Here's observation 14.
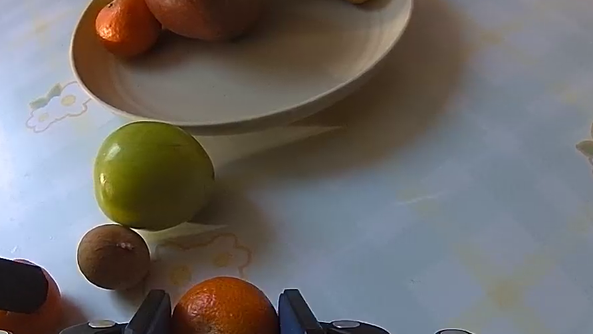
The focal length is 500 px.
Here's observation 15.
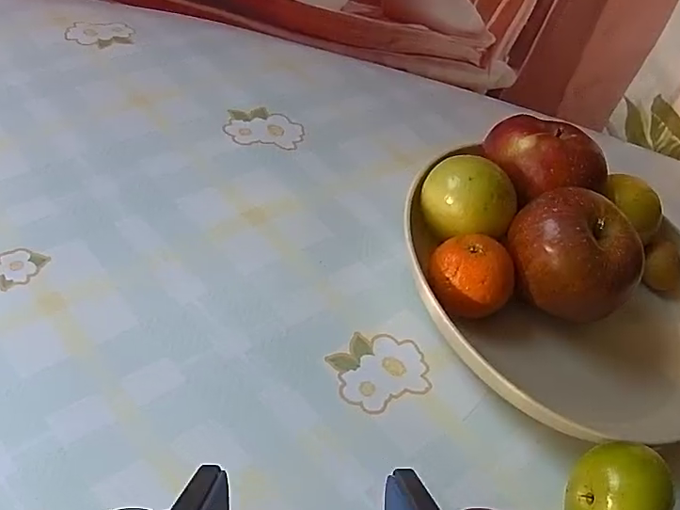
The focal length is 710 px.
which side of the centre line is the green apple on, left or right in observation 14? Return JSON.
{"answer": "left"}
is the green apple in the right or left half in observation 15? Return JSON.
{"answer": "right"}
